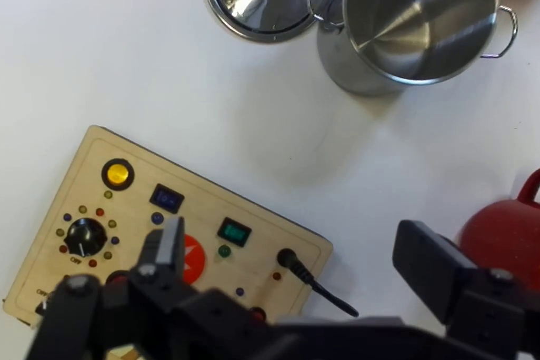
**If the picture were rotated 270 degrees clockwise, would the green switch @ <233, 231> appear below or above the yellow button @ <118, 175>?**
above

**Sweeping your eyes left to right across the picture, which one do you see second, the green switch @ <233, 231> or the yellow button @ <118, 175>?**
the green switch

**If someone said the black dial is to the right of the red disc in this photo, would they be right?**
no

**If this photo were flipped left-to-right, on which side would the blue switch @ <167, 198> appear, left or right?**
right

